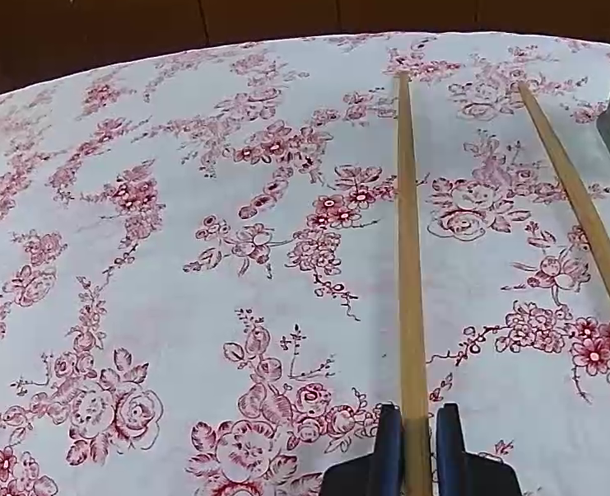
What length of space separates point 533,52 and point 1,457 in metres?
0.319

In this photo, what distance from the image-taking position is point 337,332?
0.489 feet

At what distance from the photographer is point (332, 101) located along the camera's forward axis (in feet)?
0.783

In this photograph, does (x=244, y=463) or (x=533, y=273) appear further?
(x=533, y=273)

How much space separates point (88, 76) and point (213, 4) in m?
1.090

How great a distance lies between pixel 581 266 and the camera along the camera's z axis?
151 millimetres

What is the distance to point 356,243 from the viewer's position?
0.174m

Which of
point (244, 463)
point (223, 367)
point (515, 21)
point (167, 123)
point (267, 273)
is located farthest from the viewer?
point (515, 21)

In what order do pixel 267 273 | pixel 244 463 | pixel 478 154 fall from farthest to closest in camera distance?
pixel 478 154 > pixel 267 273 > pixel 244 463

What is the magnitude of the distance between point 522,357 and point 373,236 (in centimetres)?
6.7

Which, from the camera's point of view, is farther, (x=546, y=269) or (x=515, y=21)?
(x=515, y=21)

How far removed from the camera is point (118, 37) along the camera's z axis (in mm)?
1361

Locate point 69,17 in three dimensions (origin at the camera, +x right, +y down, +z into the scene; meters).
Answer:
(-0.747, -0.694, 1.315)

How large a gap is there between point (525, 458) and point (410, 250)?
0.259 ft

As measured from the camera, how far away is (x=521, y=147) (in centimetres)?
19.9

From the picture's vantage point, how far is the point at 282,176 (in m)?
0.207

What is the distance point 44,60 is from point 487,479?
1.747 metres

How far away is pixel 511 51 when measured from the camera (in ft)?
0.856

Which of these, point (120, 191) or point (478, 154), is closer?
point (478, 154)

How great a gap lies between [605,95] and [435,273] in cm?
15.9

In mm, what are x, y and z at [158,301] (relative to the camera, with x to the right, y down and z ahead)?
(-51, 17, 170)

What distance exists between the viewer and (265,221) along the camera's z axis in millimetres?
190

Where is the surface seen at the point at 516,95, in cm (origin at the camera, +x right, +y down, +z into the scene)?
(10.1, -7.8, 22.9)
